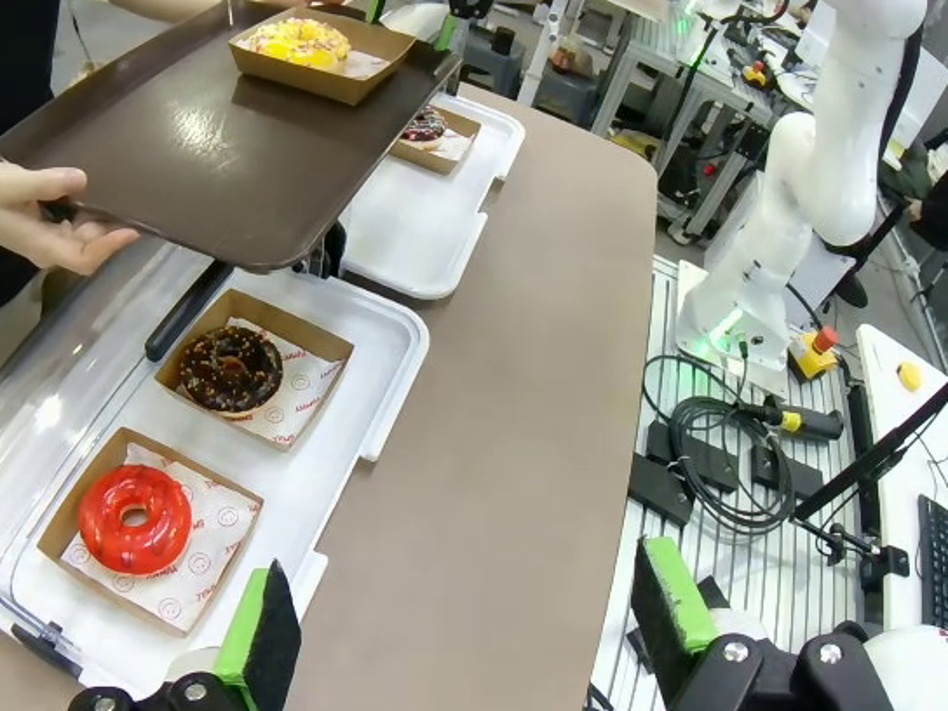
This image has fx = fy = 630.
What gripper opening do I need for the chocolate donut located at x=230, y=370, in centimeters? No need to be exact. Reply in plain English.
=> 9 cm or so.
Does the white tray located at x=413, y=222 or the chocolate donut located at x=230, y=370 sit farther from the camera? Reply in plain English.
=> The white tray lies farther out.
